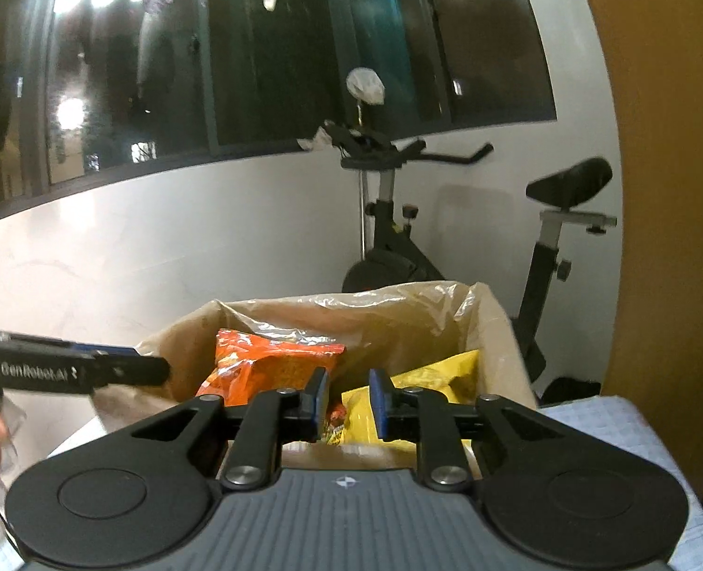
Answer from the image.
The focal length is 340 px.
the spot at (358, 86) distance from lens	140.4 centimeters
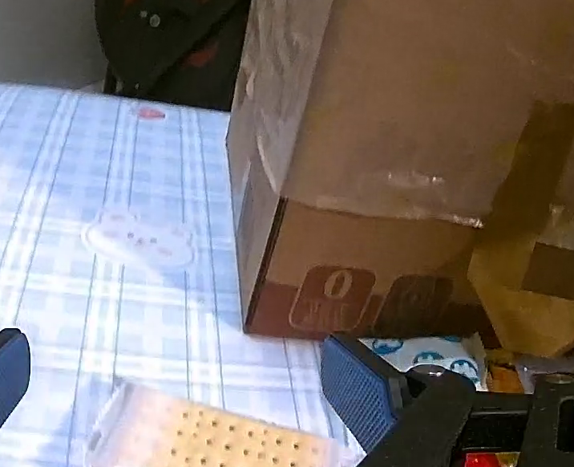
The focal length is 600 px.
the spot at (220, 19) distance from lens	120.4 centimeters
